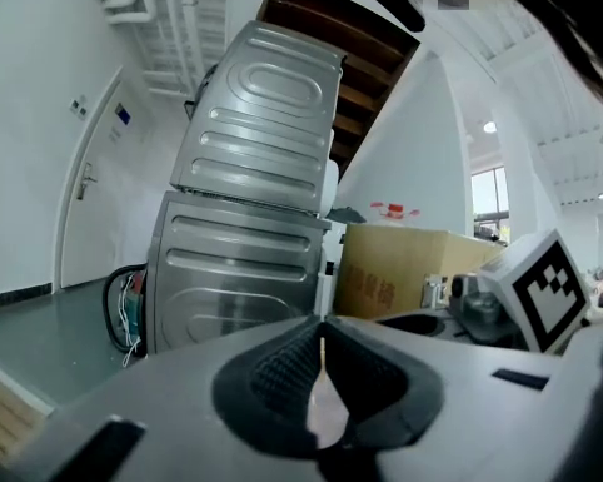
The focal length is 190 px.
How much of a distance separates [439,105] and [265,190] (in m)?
1.36

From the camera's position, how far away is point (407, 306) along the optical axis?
491mm

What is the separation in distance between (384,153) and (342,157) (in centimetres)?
47.8

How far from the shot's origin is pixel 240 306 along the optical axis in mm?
535

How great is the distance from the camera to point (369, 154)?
69.35 inches

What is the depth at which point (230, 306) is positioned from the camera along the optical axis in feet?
1.73

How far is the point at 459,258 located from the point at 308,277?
1.492 ft

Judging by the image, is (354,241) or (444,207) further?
(444,207)

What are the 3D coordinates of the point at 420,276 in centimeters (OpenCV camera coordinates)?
(33.1, 10.5, 46.6)

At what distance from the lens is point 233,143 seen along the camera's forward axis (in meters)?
0.53

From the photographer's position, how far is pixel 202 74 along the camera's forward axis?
144.7cm

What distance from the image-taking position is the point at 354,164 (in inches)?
80.77

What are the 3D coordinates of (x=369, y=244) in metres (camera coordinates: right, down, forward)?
(0.268, 0.017, 0.713)

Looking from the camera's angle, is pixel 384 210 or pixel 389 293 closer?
pixel 389 293

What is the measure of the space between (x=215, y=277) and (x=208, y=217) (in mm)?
170

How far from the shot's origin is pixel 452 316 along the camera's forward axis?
0.13m

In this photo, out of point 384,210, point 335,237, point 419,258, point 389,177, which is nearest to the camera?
point 419,258

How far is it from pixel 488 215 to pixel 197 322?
6.60 meters

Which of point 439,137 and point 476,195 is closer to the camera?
point 439,137

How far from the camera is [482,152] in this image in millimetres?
2391

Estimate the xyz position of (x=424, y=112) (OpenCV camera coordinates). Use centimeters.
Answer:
(91.2, -96.8, 104.8)

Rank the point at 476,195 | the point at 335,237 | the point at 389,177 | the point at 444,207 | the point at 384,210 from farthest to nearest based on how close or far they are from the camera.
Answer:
the point at 476,195, the point at 389,177, the point at 335,237, the point at 444,207, the point at 384,210

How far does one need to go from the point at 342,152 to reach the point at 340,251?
114.7 cm
